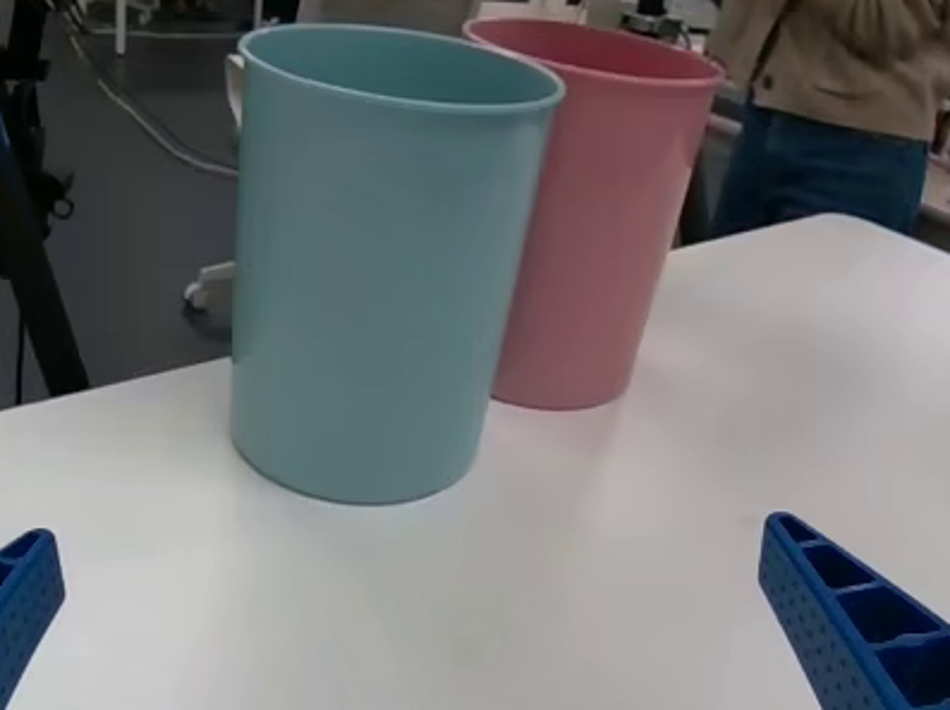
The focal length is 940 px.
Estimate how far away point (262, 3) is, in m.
4.954
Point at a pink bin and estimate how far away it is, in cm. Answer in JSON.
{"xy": [625, 144], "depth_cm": 49.4}
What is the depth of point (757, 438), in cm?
58.6
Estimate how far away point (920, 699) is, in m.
0.126
